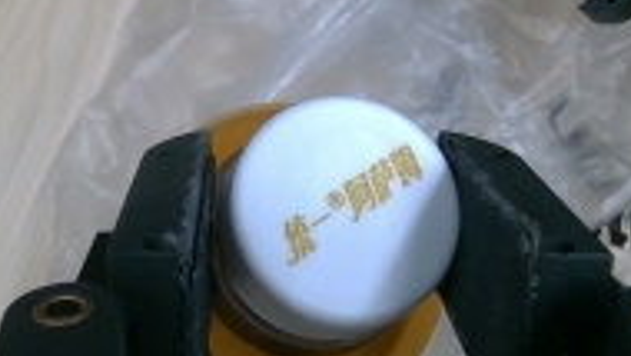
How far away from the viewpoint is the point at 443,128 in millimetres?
352

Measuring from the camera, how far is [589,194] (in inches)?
12.35

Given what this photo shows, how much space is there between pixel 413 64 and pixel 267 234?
285 mm

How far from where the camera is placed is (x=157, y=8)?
1.181 feet

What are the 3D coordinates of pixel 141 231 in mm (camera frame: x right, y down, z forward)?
(-19, 6, 77)

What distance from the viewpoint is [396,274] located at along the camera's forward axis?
0.298 feet

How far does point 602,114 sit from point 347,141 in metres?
0.279

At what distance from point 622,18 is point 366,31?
0.122m

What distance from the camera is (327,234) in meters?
0.090

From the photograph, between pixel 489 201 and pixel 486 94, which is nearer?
pixel 489 201

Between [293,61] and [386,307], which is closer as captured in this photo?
[386,307]

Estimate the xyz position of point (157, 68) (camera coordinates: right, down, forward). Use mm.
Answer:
(-74, -51, 331)

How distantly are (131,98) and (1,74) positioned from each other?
91mm

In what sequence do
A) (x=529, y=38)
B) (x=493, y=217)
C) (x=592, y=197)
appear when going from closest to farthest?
(x=493, y=217)
(x=592, y=197)
(x=529, y=38)

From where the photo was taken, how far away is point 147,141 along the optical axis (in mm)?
338

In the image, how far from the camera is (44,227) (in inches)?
13.66

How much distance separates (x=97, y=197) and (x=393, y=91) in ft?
0.512

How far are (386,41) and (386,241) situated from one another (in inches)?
11.20

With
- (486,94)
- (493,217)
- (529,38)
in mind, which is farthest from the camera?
(529,38)

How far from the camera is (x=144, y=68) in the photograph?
1.077 ft

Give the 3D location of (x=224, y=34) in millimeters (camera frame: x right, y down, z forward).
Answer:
(-45, -70, 347)

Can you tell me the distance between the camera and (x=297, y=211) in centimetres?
8.9
